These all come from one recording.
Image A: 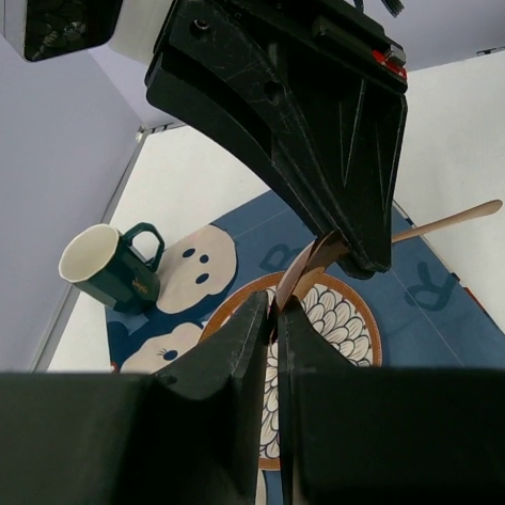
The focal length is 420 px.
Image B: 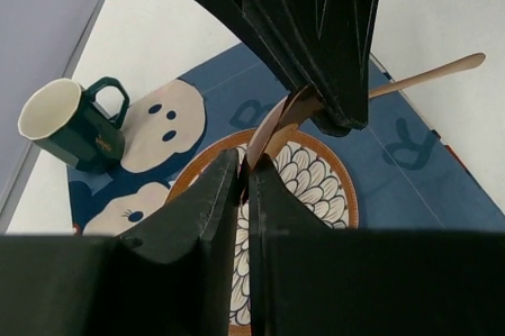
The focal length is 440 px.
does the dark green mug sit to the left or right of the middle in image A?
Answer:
left
